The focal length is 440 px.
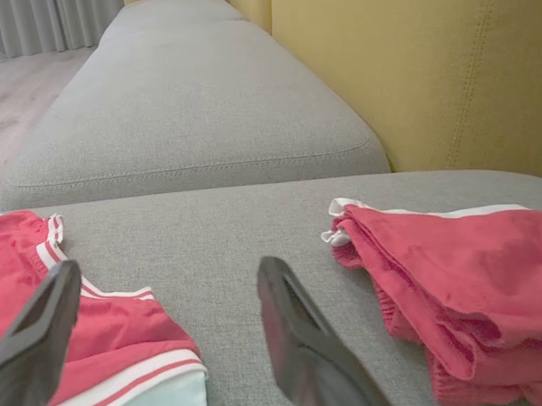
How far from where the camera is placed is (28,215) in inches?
13.95

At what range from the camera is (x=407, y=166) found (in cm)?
64.3

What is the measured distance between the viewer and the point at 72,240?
335 millimetres

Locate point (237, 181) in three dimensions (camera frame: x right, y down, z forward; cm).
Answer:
(-4.4, -2.8, 58.4)

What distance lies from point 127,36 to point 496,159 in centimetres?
117.1

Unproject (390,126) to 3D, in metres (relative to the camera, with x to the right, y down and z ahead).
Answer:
(0.158, -0.103, 0.668)

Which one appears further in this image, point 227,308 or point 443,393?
point 227,308

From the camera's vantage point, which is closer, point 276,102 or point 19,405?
point 19,405

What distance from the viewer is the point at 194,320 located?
0.847 ft

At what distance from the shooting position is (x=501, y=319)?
0.20m

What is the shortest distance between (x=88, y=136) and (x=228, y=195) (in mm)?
303

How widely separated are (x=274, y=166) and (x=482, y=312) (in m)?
0.41

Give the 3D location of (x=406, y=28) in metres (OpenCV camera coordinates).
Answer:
(0.165, -0.221, 0.625)

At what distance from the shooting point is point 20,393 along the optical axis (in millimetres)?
63

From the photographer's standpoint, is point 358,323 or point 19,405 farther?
point 358,323

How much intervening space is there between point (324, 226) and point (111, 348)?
19.9 cm

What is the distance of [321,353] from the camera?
0.266 ft

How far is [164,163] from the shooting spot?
1.869 feet

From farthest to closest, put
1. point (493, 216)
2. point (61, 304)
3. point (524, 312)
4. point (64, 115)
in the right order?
point (64, 115) > point (493, 216) > point (524, 312) > point (61, 304)

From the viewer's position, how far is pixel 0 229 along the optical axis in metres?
0.32

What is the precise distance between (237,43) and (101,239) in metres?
0.88

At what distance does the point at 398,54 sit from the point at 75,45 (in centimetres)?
340.7

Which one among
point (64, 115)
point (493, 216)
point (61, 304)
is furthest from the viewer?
point (64, 115)
